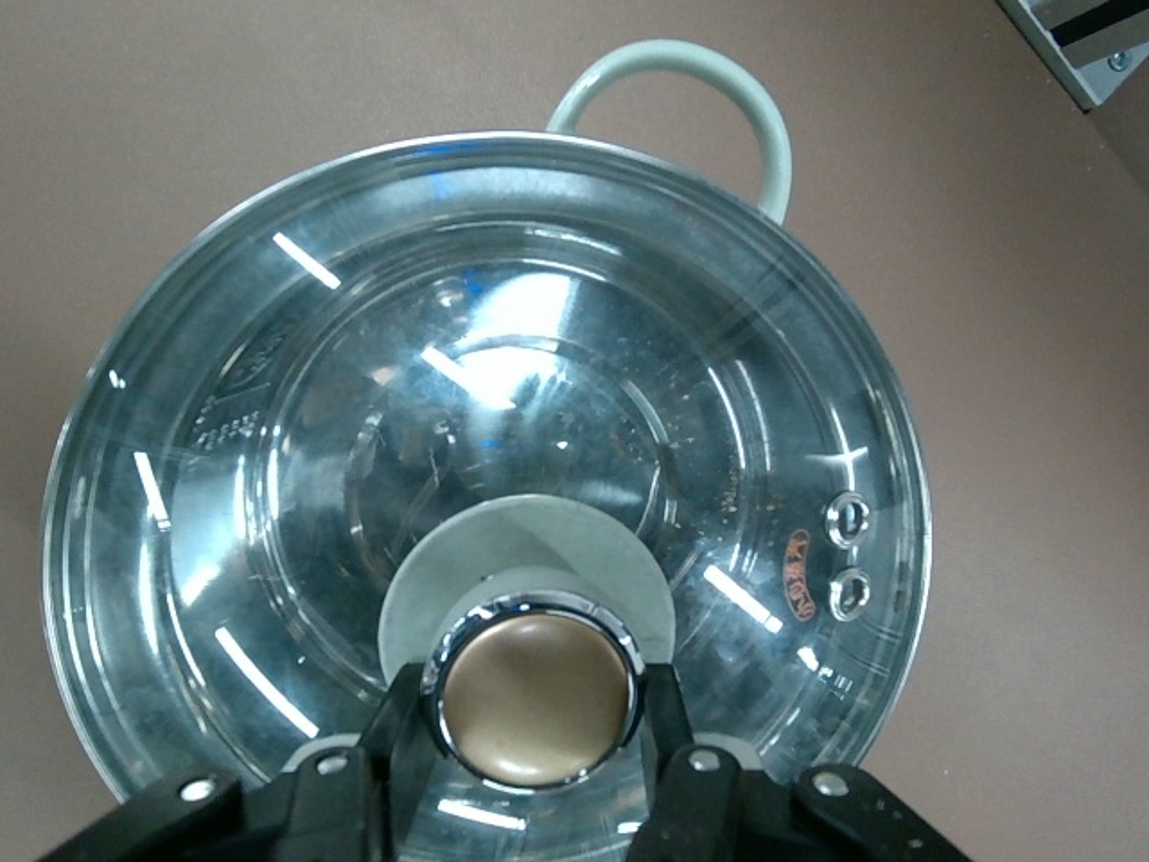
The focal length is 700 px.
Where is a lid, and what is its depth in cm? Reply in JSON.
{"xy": [437, 327], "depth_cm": 21.9}
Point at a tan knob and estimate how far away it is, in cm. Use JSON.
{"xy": [535, 692], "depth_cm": 13.9}
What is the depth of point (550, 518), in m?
0.163
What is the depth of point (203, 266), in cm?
17.9
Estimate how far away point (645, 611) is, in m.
0.176
